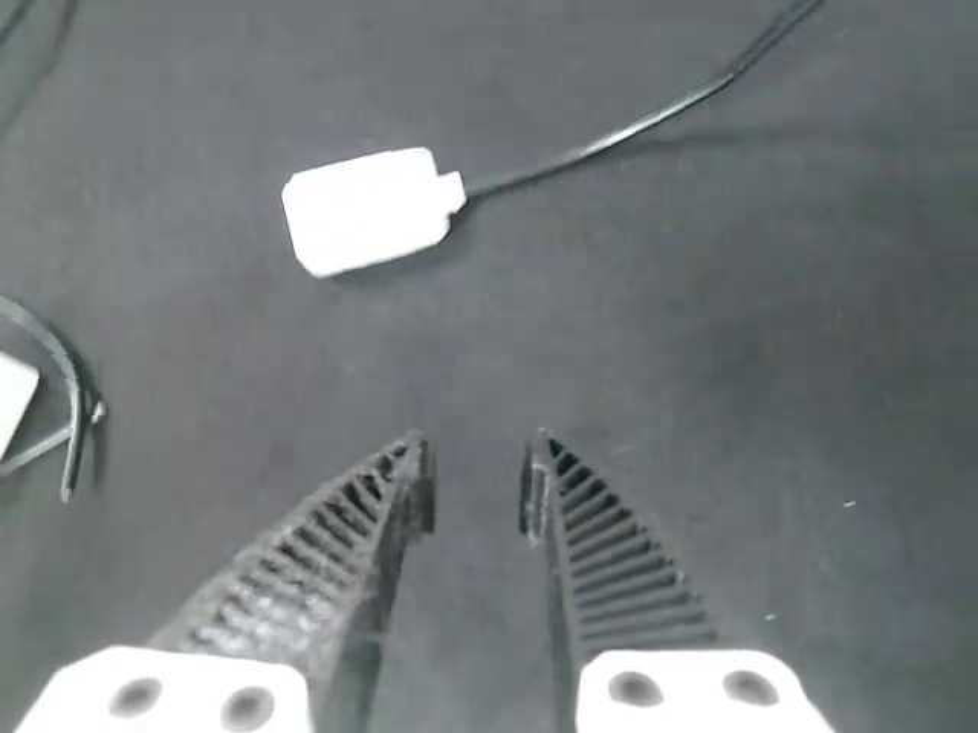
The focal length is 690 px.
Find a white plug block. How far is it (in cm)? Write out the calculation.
Location: (372, 209)
Opposite edges: (290, 230), (462, 185)
Apparent size = √((462 - 290)² + (230 - 185)²) = 178 px
Physical size ≈ 5.8 cm
Distance from the camera = focal length · physical size / apparent size = 690 · 5.8 / 178 = 22.5 cm
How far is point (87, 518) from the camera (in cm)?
25.0
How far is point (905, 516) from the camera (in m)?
0.20
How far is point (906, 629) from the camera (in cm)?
19.8
